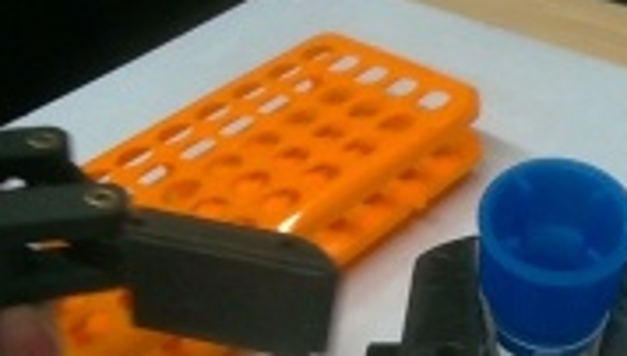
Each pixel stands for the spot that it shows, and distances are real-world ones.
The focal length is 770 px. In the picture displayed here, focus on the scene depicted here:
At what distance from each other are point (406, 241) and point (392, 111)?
0.201 feet

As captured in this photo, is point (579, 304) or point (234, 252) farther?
point (234, 252)

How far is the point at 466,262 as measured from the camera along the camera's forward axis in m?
0.088

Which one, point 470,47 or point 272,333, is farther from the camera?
point 470,47

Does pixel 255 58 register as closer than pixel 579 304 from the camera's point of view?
No

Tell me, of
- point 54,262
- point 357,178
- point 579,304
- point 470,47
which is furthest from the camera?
point 470,47

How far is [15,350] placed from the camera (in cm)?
15.7

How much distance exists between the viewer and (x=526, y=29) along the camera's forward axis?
53.3cm

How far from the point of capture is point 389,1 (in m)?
0.575

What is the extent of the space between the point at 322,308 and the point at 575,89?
322 millimetres

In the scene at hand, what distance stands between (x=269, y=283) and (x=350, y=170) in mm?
190

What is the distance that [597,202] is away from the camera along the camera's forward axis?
0.216ft

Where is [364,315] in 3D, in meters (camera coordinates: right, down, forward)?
(0.022, 0.059, 0.329)

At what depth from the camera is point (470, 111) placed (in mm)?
354

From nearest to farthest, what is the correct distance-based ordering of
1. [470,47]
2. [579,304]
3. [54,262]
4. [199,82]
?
[579,304] → [54,262] → [470,47] → [199,82]

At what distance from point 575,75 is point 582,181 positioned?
1.295 feet

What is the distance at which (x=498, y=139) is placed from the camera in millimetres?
406

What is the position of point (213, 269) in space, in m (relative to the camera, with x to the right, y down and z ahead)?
(-0.018, 0.017, 0.147)

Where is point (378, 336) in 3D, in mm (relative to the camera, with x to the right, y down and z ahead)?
(27, 66, 316)

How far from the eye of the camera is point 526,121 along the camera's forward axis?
1.351ft

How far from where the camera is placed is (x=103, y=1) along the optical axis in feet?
3.808

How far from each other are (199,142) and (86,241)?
0.795 ft

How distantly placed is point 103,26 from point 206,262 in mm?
1078
